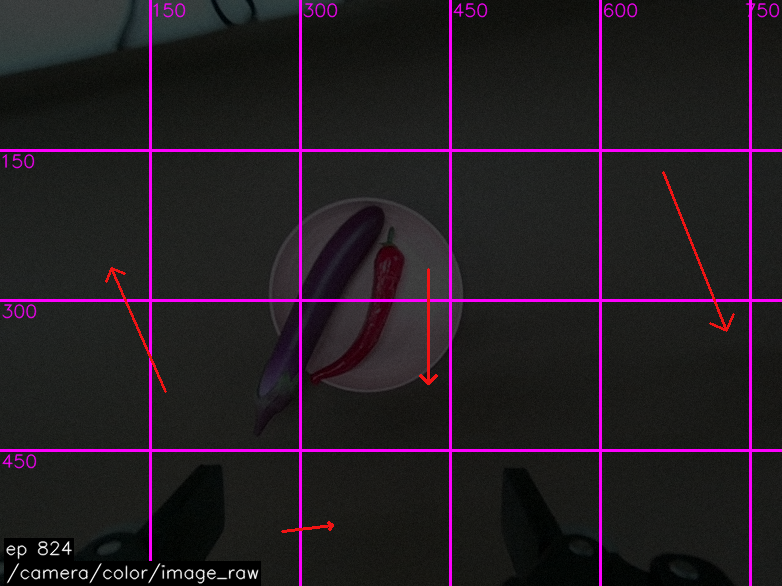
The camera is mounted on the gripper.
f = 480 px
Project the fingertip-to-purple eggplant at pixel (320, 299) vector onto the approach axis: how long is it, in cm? Approx. 29.4 centimetres
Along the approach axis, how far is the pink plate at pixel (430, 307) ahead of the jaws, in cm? Approx. 32.9 centimetres
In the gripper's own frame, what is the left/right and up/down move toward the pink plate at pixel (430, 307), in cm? 4.7 centimetres to the right, 2.5 centimetres up
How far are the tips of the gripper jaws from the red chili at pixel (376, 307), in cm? Approx. 31.3 centimetres
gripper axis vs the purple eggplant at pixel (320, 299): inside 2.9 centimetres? No
